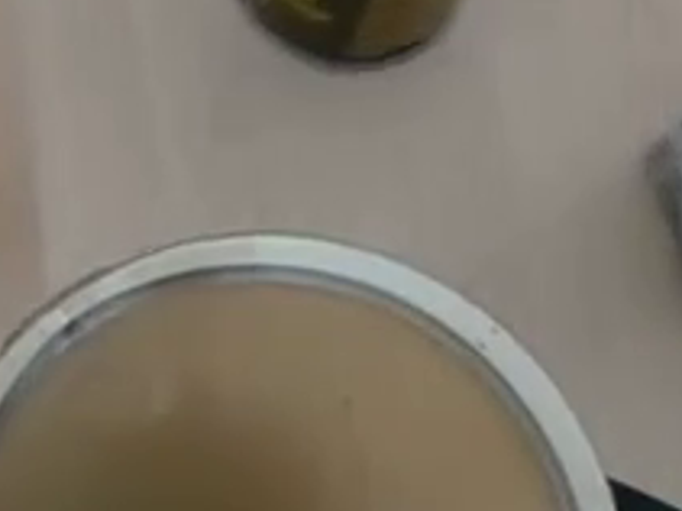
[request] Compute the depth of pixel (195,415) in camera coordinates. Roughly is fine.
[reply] approximately 3 in
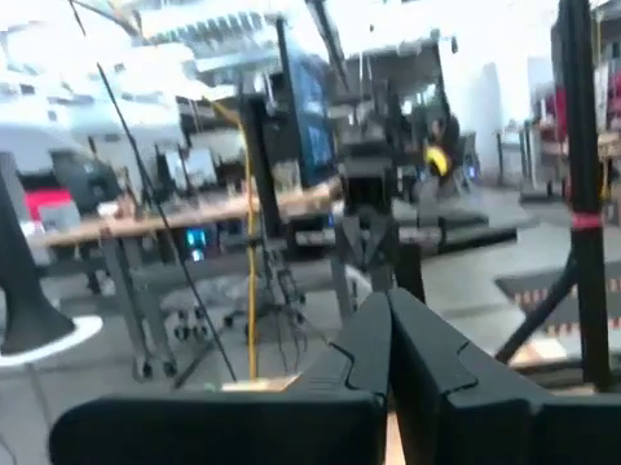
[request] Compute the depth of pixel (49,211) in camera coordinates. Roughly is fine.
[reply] approximately 113 in
